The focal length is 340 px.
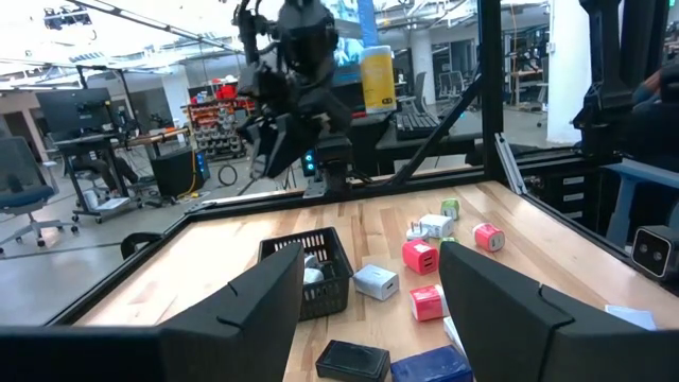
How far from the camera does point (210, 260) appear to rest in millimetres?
596

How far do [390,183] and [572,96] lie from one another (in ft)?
10.732

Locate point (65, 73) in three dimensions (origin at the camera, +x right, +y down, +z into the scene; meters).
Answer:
(-3.416, -1.486, 4.186)

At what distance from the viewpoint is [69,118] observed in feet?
10.976

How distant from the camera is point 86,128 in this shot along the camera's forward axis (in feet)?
11.316

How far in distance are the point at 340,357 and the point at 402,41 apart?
166.31 inches

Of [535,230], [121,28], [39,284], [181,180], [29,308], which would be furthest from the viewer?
[121,28]

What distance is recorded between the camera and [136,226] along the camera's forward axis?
304.9cm

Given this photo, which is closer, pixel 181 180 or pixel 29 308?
pixel 29 308

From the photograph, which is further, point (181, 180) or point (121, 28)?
point (121, 28)

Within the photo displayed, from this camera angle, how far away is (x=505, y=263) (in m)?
0.450

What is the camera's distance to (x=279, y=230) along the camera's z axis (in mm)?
674

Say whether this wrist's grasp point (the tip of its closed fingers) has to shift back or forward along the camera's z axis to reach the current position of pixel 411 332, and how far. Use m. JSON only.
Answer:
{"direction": "forward", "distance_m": 0.249}

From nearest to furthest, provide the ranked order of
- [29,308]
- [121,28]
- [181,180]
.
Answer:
[29,308] → [181,180] → [121,28]

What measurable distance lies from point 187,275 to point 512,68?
4644 millimetres

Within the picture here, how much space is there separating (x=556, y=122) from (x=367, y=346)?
12.178ft

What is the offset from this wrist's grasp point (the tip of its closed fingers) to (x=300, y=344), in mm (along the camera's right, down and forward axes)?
(-55, 141, 256)

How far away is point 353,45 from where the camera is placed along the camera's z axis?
114.2cm

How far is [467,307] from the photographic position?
0.287ft

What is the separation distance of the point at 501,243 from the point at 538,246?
50 millimetres

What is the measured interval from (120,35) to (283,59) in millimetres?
4900

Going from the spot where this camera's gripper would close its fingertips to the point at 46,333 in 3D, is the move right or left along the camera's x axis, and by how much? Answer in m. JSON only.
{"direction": "left", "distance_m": 0.040}

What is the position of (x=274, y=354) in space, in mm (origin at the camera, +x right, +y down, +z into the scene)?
(-15, 35, 75)

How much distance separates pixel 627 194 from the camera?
70.7cm

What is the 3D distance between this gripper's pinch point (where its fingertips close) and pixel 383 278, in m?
0.324

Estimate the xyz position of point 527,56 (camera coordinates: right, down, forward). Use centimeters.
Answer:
(226.0, -167.7, 415.2)

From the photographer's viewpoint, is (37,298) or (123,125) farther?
(123,125)
